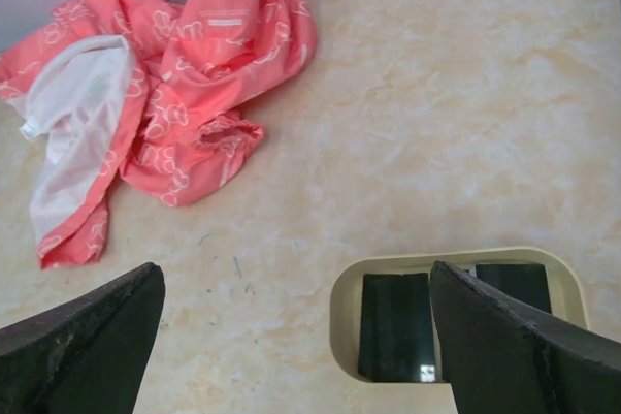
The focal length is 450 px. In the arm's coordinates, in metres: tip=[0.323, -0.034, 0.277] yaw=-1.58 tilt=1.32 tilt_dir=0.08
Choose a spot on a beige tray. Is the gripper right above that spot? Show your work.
Beige tray: pixel (564, 289)
Going straight down, the gripper lands at: (399, 356)
Error right in the picture ≈ 0.129 m
Error up in the picture ≈ 0.042 m
Picture right, in the arm's axes = (cos(yaw), sin(yaw)) = (cos(-1.58), sin(-1.58)) = (-0.009, -1.000)
Picture up, in the arm's axes = (-sin(yaw), cos(yaw)) = (1.000, -0.009)
Move = error right × picture right + error up × picture up = 0.129 × (-0.009, -1.000) + 0.042 × (1.000, -0.009) = (0.041, -0.129) m
New position = tip + move = (0.323, -0.034) + (0.041, -0.129) = (0.364, -0.163) m
Length of the move = √(0.041² + (-0.129)²) = 0.135 m
Lined up (within 0.02 m)? 0.135 ≥ 0.02, so no
